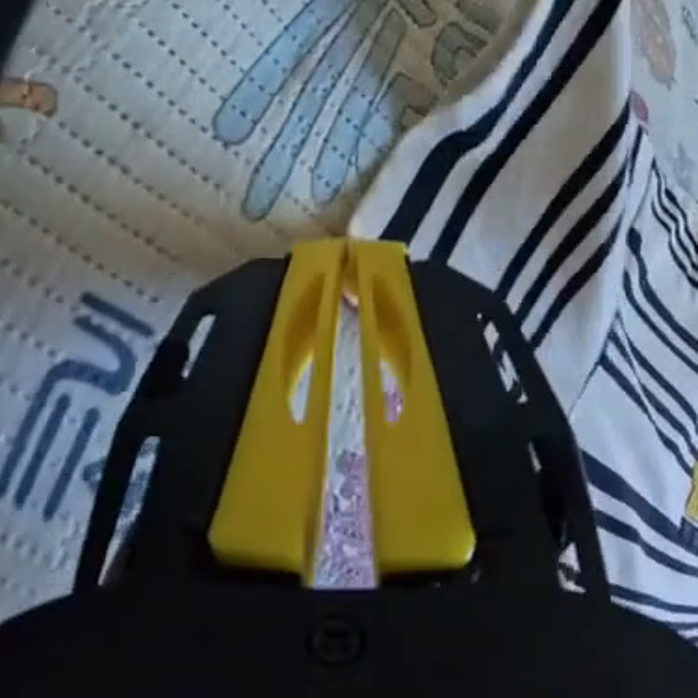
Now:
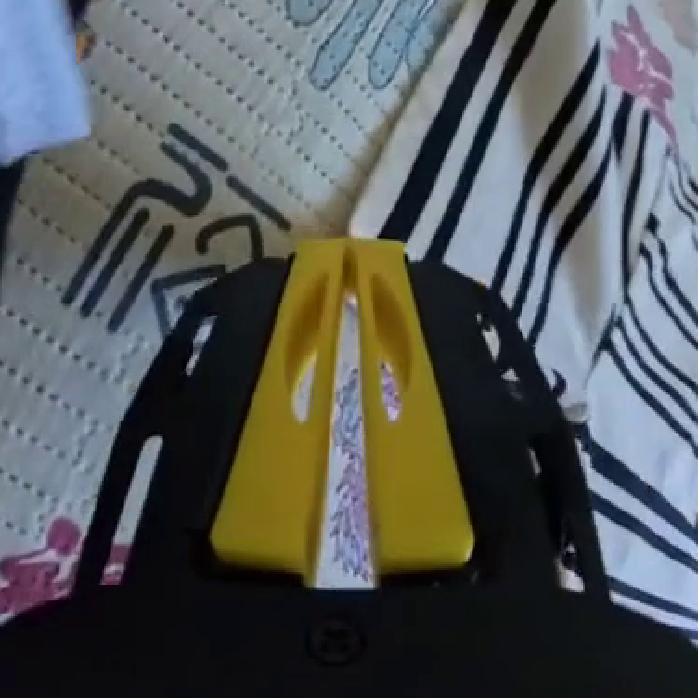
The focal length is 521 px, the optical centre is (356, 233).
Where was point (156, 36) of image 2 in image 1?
[62, 187]
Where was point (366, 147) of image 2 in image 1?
hidden
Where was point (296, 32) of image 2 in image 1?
[225, 155]
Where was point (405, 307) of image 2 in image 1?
on the gripper
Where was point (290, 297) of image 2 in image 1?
on the gripper
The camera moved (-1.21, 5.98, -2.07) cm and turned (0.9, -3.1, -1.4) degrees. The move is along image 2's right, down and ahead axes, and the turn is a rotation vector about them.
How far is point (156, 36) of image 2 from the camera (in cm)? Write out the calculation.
In image 1: (62, 187)
Lens distortion: too large to triangulate
Estimated depth ≈ 18.1 cm
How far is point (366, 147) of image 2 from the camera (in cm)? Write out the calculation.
In image 1: hidden, so can't triangulate
Estimated depth ≈ 22.9 cm
